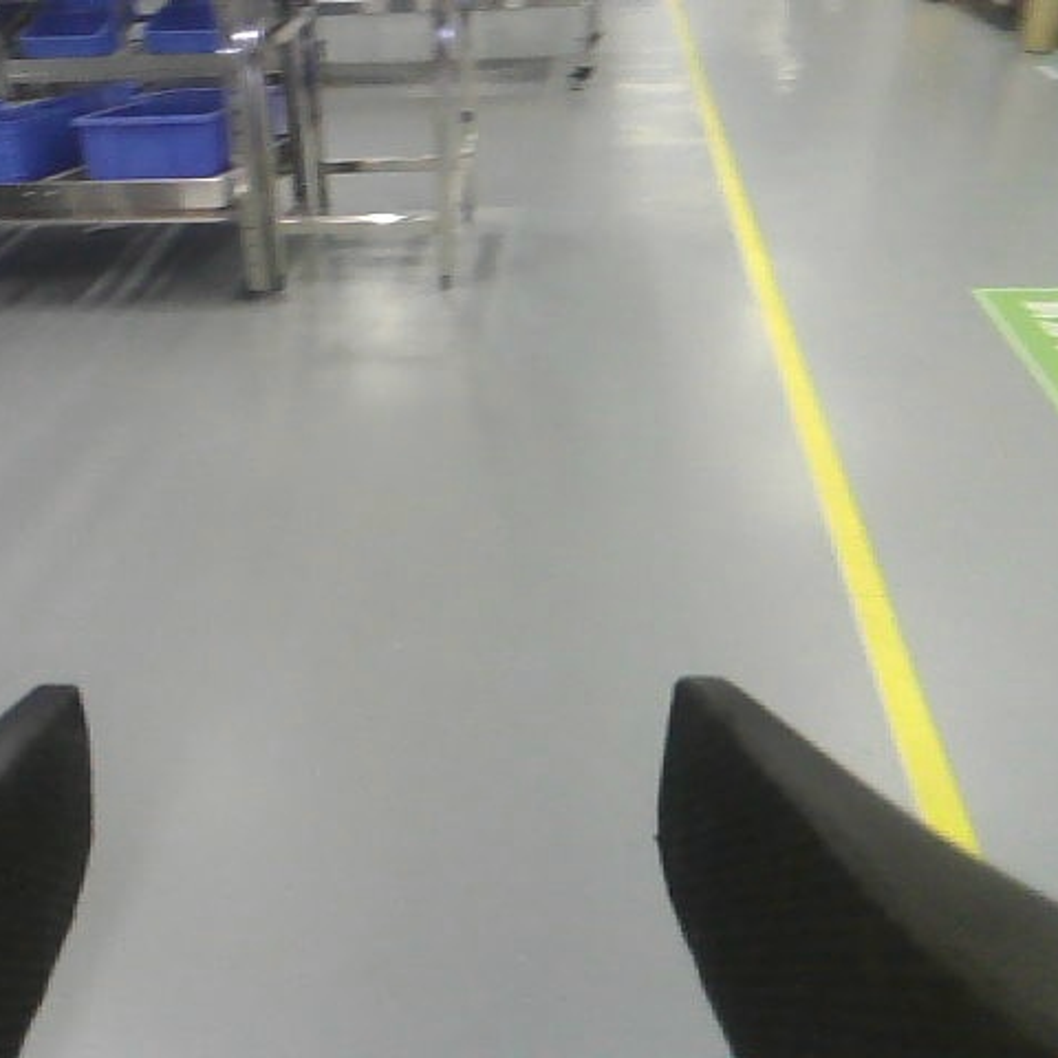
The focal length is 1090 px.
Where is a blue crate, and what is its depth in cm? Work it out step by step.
Position in the image: (170, 133)
Opposite edges: (81, 143), (226, 129)
Apparent size = sqrt((226 - 81)^2 + (143 - 129)^2) = 146 px
True size: about 36.8 cm
Distance from the camera = focal length * true size / apparent size = 1090 * 36.8 / 146 = 274.7 cm
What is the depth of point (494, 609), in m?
1.756
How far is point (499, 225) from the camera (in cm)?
335.7
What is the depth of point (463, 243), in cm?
324.2
